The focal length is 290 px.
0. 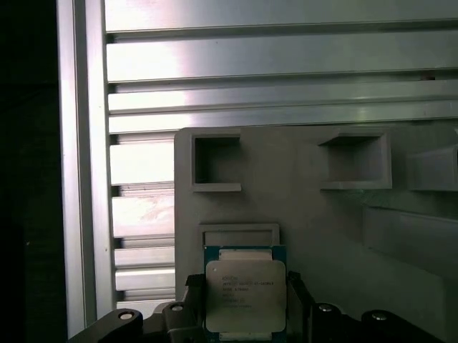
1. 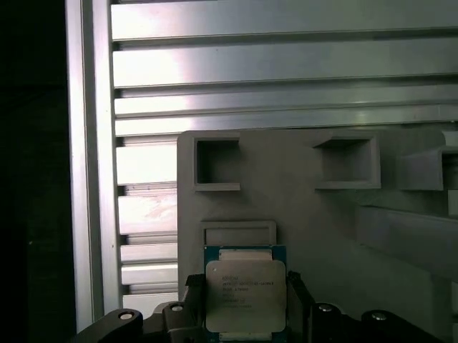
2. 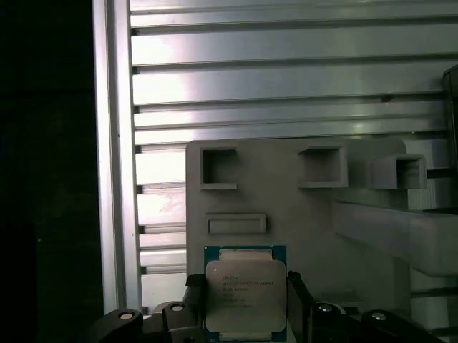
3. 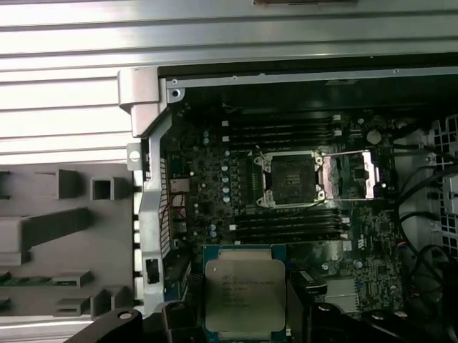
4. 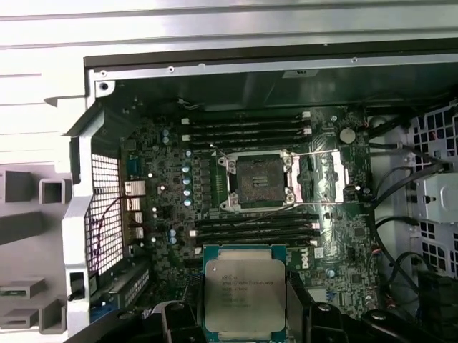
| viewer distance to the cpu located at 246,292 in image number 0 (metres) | 0.148 |
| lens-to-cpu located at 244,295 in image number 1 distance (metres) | 0.149 |
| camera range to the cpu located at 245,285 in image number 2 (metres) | 0.149 |
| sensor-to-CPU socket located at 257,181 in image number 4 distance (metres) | 0.355 |
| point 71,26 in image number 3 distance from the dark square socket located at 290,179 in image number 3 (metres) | 0.380 |
